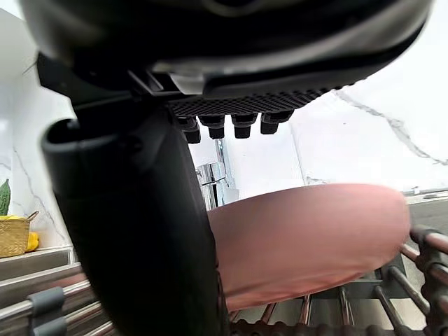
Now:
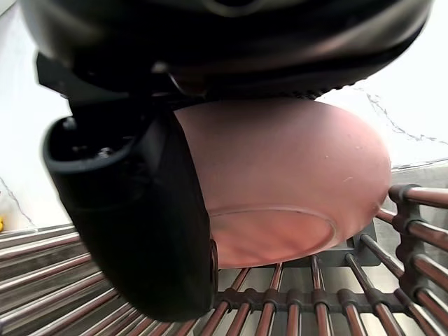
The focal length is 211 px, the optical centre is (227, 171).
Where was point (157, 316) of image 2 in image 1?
out of view
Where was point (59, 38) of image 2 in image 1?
on the gripper
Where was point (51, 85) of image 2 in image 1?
on the gripper
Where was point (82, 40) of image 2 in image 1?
on the gripper
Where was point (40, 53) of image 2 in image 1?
on the gripper
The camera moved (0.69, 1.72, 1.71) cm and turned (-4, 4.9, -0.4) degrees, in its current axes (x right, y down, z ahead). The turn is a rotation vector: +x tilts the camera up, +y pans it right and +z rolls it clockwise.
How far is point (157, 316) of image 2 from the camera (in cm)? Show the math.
Same point in image 1: out of view, so can't triangulate
Estimated depth ≈ 6.9 cm
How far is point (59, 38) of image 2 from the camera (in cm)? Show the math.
Same point in image 1: it moves with the camera, so can't triangulate
Estimated depth ≈ 4.5 cm
